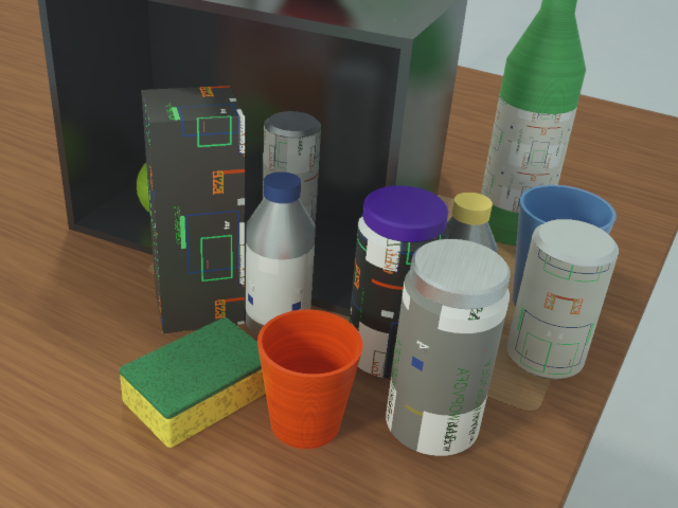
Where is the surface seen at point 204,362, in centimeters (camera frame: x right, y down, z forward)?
(-10.3, 8.4, 61.4)

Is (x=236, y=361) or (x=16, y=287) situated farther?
(x=16, y=287)

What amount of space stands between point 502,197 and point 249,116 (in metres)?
0.28

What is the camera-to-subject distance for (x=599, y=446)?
152.2cm

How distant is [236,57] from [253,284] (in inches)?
10.82

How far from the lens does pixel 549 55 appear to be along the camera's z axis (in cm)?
75.2

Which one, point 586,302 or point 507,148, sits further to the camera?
point 507,148

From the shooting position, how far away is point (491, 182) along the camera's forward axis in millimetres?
840

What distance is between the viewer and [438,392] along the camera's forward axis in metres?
0.56

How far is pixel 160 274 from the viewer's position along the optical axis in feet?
2.16

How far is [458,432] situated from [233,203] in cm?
24.8

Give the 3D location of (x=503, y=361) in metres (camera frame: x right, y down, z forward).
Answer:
(0.142, 0.093, 0.695)

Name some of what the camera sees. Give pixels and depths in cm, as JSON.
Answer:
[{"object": "jar", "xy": [388, 265], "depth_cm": 60.0}, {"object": "sponge", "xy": [194, 381], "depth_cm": 59.5}, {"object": "box", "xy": [196, 203], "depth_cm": 63.2}]

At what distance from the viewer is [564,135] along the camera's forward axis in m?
0.80

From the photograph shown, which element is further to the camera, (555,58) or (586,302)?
(555,58)

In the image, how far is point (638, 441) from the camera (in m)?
1.54

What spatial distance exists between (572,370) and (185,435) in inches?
12.64

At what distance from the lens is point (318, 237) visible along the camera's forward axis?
0.83 meters
